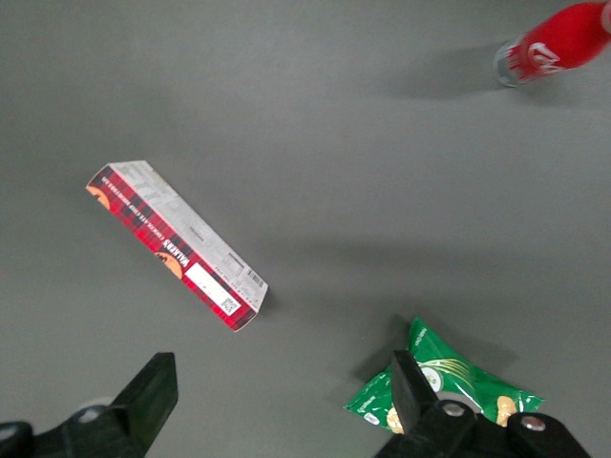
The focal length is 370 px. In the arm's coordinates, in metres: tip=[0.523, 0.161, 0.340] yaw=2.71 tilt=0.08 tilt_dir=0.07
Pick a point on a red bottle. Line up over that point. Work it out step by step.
Red bottle: at (554, 43)
Spot straight below the gripper: (315, 222)
Error right in the image ≈ 0.221 m
Error up in the image ≈ 0.181 m
Image right, in the arm's axes = (cos(yaw), sin(yaw)) = (cos(2.71), sin(2.71)) = (-0.908, 0.418)
Image up, in the arm's axes = (-sin(yaw), cos(yaw)) = (-0.418, -0.908)
Move = error right · image right + error up · image up = 0.221 · (-0.908, 0.418) + 0.181 · (-0.418, -0.908) = (-0.276, -0.072) m
New position = tip + move = (0.523, 0.161) + (-0.276, -0.072) = (0.247, 0.089) m
Distance to move = √((-0.276)² + (-0.072)²) = 0.285 m
Lined up to begin with (within 0.02 m)? 0.285 ≥ 0.02, so no
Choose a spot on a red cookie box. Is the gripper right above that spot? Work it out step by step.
Red cookie box: at (177, 244)
Spot straight below the gripper: (315, 222)
Error right in the image ≈ -0.152 m
Error up in the image ≈ -0.011 m
Image right, in the arm's axes = (cos(yaw), sin(yaw)) = (cos(2.71), sin(2.71)) = (-0.908, 0.418)
Image up, in the arm's axes = (-sin(yaw), cos(yaw)) = (-0.418, -0.908)
Move = error right · image right + error up · image up = -0.152 · (-0.908, 0.418) + (-0.011) · (-0.418, -0.908) = (0.143, -0.054) m
New position = tip + move = (0.523, 0.161) + (0.143, -0.054) = (0.666, 0.107) m
Distance to move = √(0.143² + (-0.054)²) = 0.153 m
Lined up (within 0.02 m)? 0.153 ≥ 0.02, so no
